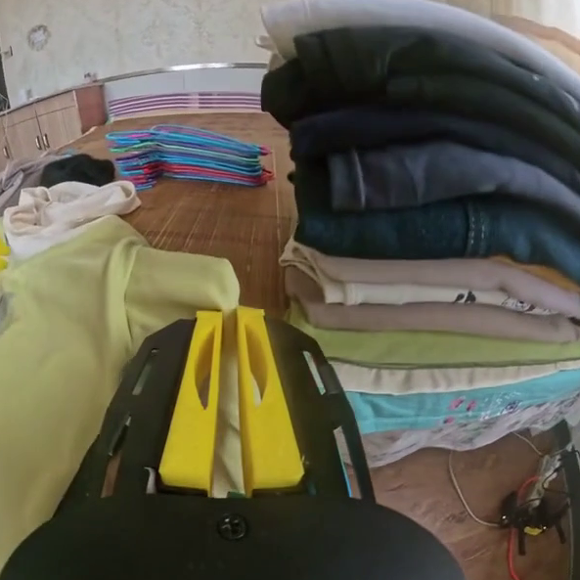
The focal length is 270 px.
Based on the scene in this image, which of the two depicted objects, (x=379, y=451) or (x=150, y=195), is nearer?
(x=379, y=451)

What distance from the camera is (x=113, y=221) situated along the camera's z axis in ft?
1.237

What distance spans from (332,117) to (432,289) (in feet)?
0.599

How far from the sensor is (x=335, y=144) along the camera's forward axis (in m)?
0.148

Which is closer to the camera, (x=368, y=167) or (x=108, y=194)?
(x=368, y=167)

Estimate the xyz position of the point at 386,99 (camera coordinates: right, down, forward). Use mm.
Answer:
(58, -104, 130)

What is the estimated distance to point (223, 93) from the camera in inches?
66.46

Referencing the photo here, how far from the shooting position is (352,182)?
0.152 meters

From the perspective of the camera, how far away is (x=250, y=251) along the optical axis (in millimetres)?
409

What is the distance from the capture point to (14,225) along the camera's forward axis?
1.058 feet

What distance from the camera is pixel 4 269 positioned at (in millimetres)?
269

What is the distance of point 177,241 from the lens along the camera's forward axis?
40.5 cm

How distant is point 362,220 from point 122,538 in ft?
0.570

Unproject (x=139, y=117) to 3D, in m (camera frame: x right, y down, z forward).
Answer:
(-1.064, -1.345, 1.643)

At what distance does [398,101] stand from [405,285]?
6.34 inches

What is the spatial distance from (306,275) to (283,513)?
0.272 m

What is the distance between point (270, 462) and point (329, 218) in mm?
137

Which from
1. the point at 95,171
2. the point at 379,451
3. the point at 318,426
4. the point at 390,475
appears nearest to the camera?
the point at 318,426

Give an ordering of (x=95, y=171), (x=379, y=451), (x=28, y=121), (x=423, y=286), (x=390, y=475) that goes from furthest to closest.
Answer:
(x=28, y=121) > (x=390, y=475) > (x=95, y=171) > (x=379, y=451) > (x=423, y=286)

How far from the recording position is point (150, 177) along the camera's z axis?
1.841 feet

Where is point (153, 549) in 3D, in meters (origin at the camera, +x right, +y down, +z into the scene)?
(-0.023, 0.048, 0.032)

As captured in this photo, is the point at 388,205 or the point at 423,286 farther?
the point at 423,286

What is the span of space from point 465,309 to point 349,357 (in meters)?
0.136
